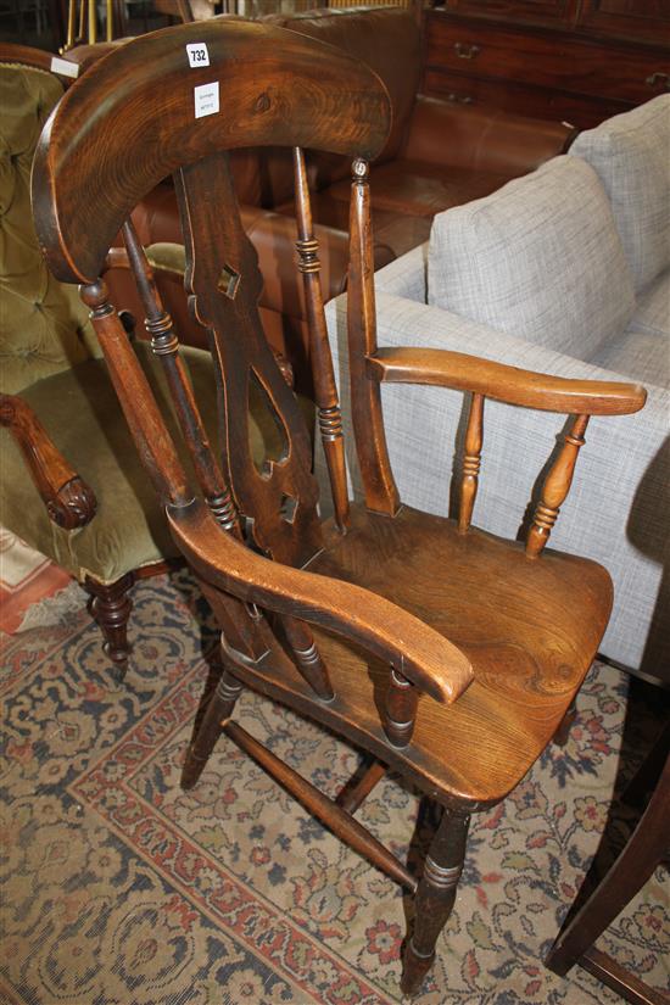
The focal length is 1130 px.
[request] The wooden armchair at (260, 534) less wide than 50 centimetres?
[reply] No.
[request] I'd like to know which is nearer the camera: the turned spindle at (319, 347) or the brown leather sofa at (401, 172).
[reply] The turned spindle.
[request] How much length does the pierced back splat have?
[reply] 52 centimetres.
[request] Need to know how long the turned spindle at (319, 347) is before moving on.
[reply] 52 centimetres.
